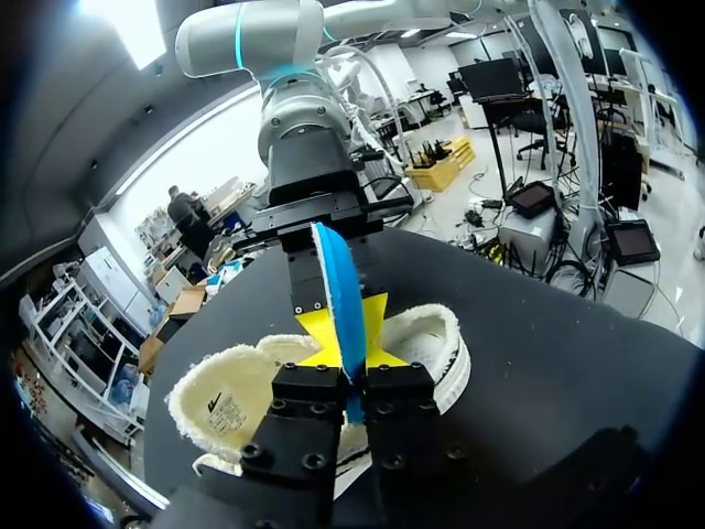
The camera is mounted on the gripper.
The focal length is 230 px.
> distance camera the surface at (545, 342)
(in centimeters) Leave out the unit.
13.1
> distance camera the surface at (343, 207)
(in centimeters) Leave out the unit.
15.0
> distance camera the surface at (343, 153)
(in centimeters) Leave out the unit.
15.9
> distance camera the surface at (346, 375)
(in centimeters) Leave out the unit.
8.6
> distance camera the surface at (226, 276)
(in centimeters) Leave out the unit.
116.0
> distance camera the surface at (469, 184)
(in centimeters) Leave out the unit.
189.2
